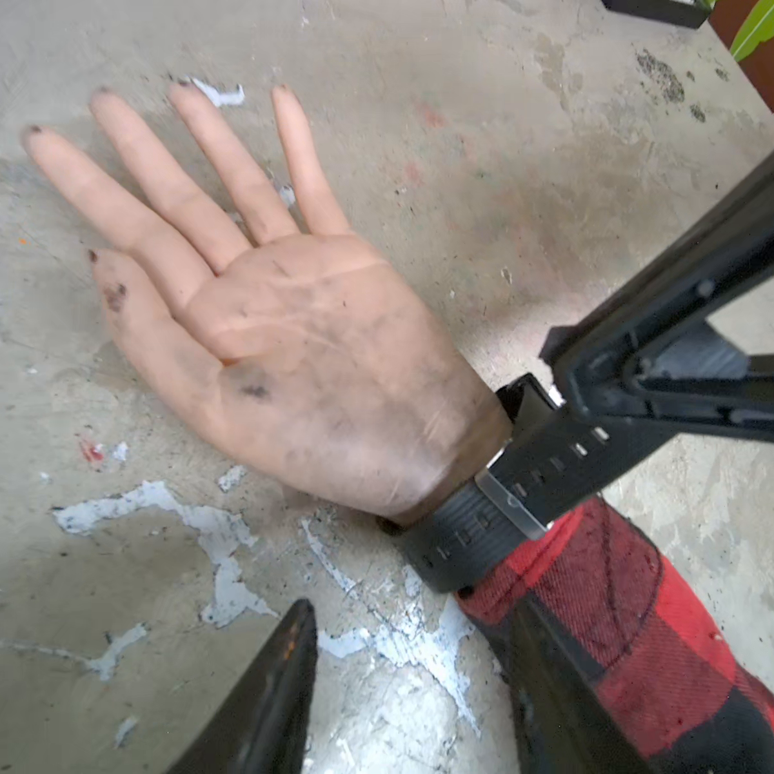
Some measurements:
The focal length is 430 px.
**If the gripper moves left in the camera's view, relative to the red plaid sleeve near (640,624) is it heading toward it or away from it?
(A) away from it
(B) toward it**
A

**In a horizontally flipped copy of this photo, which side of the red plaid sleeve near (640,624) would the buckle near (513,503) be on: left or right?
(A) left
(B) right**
B

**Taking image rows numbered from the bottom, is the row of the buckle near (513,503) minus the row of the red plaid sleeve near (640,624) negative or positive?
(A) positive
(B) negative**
A

